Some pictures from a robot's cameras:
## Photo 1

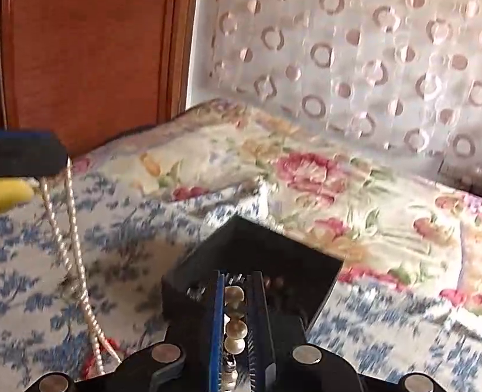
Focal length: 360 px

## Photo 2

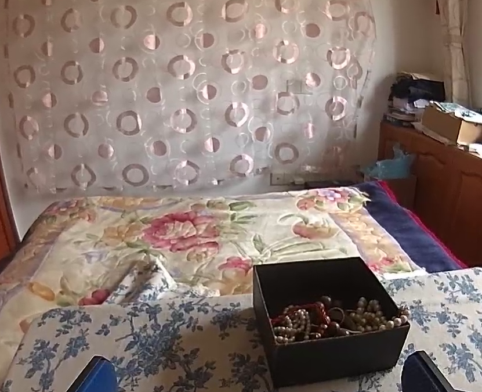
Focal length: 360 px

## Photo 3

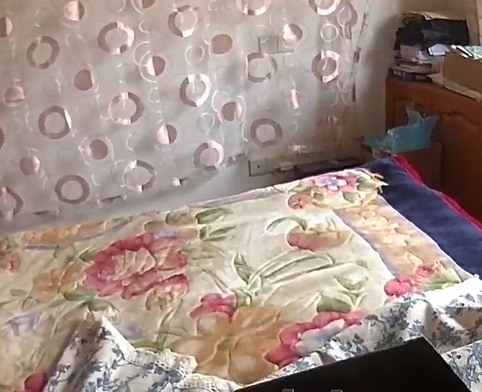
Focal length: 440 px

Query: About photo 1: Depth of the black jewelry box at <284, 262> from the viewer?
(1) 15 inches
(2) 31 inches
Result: 1
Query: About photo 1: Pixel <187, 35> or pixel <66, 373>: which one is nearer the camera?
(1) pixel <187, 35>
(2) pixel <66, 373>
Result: 2
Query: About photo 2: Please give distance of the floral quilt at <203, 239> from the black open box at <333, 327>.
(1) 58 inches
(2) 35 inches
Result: 2
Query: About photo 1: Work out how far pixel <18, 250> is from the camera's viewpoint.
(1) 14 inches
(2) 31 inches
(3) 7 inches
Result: 1
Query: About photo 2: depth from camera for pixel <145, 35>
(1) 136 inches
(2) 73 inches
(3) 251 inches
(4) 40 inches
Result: 2
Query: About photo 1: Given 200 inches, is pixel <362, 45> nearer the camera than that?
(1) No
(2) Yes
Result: 2
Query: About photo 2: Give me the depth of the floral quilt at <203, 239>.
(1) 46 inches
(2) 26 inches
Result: 1
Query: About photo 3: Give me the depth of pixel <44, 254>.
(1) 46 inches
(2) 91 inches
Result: 1
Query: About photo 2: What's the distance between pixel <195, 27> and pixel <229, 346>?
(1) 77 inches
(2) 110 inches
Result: 1
